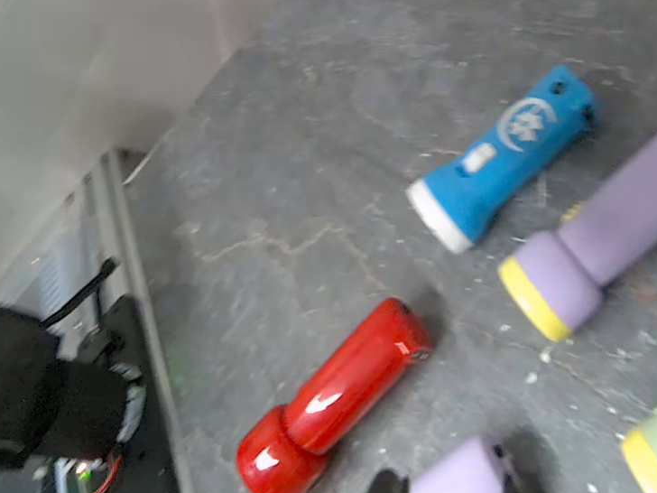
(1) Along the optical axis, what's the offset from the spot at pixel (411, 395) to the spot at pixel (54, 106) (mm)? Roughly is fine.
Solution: 335 mm.
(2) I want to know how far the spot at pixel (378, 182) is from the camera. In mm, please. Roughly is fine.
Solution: 437 mm.
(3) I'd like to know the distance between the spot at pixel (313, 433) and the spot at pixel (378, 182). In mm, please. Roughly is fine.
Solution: 160 mm.
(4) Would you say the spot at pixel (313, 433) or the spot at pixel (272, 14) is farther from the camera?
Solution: The spot at pixel (272, 14).
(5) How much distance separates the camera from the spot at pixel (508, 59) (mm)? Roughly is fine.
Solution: 386 mm.
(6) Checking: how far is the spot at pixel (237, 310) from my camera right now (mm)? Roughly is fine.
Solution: 498 mm.
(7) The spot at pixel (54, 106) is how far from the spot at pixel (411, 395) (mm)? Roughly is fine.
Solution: 516 mm.
